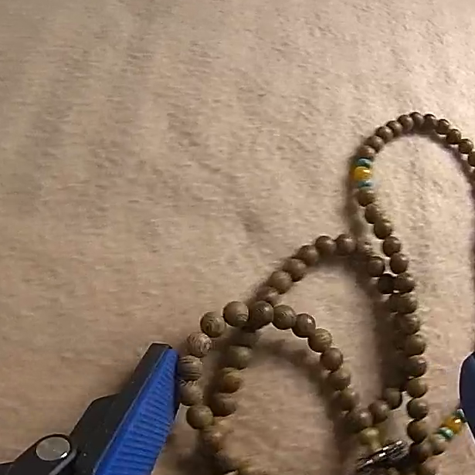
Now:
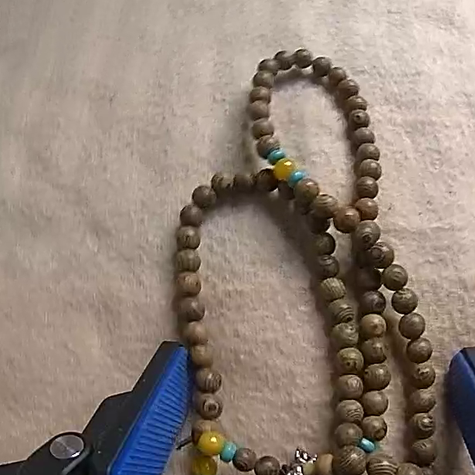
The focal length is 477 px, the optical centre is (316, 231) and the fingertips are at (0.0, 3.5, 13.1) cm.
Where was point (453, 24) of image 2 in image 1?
out of view
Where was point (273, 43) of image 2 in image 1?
[398, 97]
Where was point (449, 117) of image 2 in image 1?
out of view
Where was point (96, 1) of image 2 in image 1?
out of view
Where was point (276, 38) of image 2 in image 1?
[400, 93]
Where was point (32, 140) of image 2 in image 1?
[175, 109]
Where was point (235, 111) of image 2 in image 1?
[373, 150]
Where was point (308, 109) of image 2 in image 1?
[429, 166]
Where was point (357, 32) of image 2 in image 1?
[456, 110]
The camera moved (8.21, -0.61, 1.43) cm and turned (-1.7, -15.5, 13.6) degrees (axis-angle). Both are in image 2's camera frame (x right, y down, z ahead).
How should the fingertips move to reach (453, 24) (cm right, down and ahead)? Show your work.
Same point in image 1: out of view, so can't triangulate
Depth ≈ 16.7 cm
Right of the camera ≈ 5.3 cm
Down from the camera ≈ -8.0 cm
Offset = (right, down, depth) − fingertips = (5.3, -8.0, 16.7) − (0.0, 3.5, 13.1) = (5.3, -11.5, 3.6) cm
Between the fingers? no
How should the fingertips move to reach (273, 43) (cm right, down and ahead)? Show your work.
Same point in image 1: (398, 97)
Lens distortion: large, but it mostly cancels out here
Corrected for the turn = (398, 97) rotated by (1.7, 15.5, -13.6) degrees = (501, 37)
Parallax in x = 501 − 273 = 228 px
Pixels from centre = 501 − 316 = 185 px
Depth = (focal length × move right − pixels from centre × move ahead) / parallax = (477 × 8.21 − 185 × 1.43) / 228 = (3916.17 − 264.55) / 228 = 3651.62 / 228 = 16.0 cm
Right of the camera ≈ -1.6 cm
Down from the camera ≈ -6.7 cm
Offset = (right, down, depth) − fingertips = (-1.6, -6.7, 16.0) − (0.0, 3.5, 13.1) = (-1.6, -10.2, 2.9) cm
Between the fingers? no
